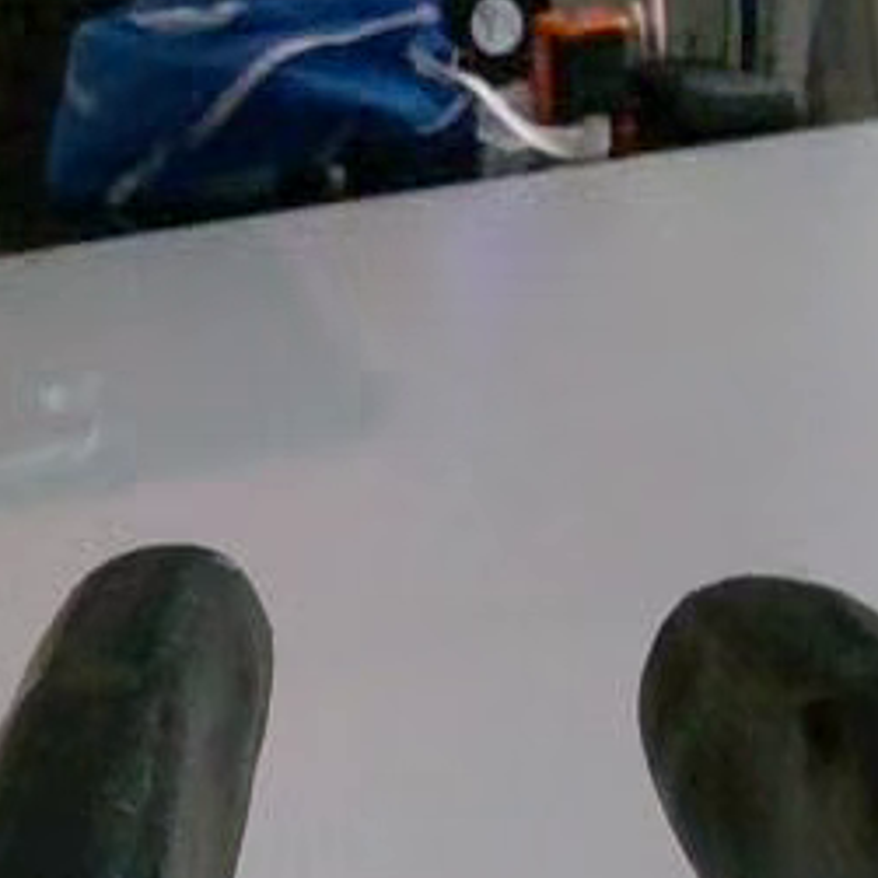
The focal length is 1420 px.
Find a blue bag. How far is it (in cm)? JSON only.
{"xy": [215, 85], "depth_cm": 90.6}
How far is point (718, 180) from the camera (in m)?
0.861
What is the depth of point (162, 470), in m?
0.531
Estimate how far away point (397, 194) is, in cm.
97.7
